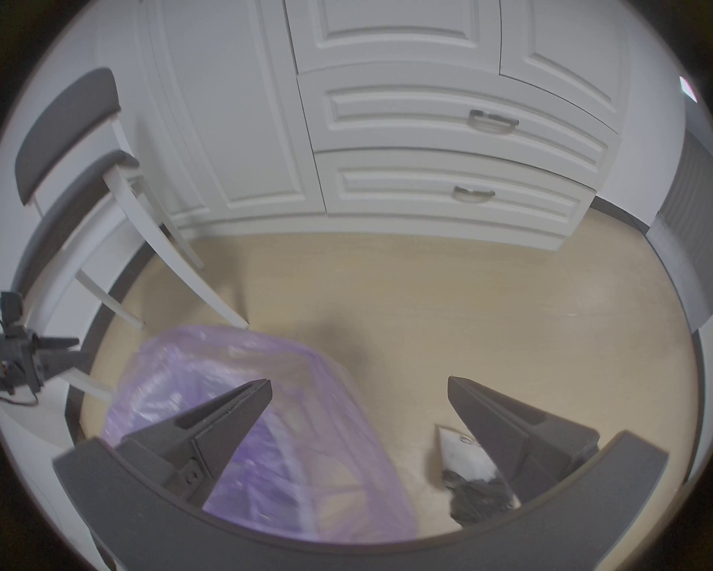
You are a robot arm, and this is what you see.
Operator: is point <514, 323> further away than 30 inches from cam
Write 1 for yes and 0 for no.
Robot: 0
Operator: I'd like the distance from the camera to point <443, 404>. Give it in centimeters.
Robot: 30.0
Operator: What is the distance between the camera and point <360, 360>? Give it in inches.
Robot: 14.5
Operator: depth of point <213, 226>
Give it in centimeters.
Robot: 65.5
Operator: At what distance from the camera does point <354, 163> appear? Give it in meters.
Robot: 0.412
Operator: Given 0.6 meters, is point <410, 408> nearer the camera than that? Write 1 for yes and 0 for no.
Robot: 1
